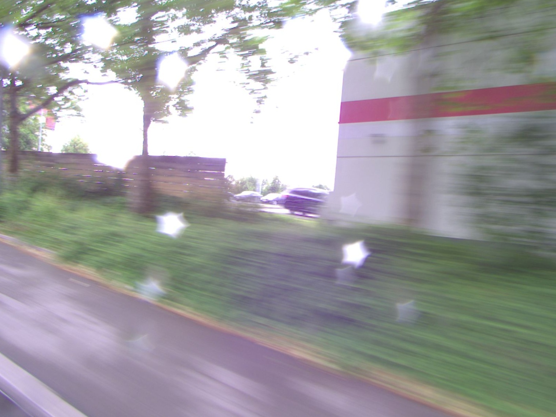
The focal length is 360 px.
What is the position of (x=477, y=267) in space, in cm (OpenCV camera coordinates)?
(316, 89, 566)

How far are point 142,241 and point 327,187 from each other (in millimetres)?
9006

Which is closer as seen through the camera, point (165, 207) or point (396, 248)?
point (396, 248)

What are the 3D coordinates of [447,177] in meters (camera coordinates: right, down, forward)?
(5.50, -0.97, 11.67)

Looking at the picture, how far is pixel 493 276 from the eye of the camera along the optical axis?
203 inches

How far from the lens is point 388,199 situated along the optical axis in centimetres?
1264

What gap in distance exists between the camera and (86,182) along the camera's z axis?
15.0m

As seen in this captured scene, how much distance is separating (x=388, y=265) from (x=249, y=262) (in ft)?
6.01

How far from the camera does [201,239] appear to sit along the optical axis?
5894 millimetres

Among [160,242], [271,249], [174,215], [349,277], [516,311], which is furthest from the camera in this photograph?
[174,215]

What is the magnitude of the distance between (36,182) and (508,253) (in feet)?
61.5

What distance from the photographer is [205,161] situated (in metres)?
12.8

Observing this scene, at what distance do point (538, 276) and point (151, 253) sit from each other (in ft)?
19.0

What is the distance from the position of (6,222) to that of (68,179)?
201 inches

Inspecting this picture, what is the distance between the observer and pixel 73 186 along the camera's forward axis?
13.6 m

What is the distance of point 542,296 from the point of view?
12.3 ft

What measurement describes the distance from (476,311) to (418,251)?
1116mm

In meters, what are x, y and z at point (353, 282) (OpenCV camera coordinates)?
(0.86, 0.82, 4.08)

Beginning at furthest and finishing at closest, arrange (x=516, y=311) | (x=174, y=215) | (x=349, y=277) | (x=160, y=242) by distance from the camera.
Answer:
(x=174, y=215) > (x=160, y=242) > (x=349, y=277) > (x=516, y=311)

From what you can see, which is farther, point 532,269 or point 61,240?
point 61,240

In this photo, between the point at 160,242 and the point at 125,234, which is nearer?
the point at 160,242

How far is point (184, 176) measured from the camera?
525 inches

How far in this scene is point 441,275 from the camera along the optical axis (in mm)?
4052
